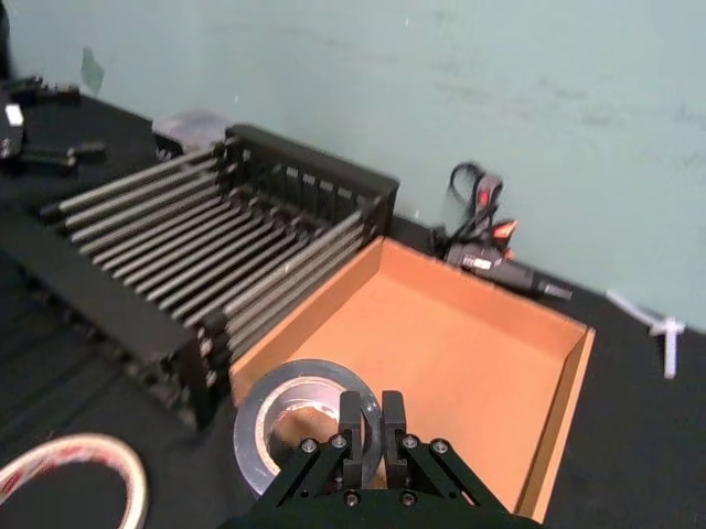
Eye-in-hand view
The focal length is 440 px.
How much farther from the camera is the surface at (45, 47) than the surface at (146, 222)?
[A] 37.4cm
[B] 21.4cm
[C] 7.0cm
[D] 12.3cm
[A]
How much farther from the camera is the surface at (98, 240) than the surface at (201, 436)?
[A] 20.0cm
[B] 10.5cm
[B]
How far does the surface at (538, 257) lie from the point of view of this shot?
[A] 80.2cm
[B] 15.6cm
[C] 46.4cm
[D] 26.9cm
[C]
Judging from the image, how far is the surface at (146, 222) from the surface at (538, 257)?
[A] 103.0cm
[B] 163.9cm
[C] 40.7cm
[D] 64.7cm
[C]
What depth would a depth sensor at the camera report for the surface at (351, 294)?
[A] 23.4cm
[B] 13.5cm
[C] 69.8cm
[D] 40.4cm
[D]
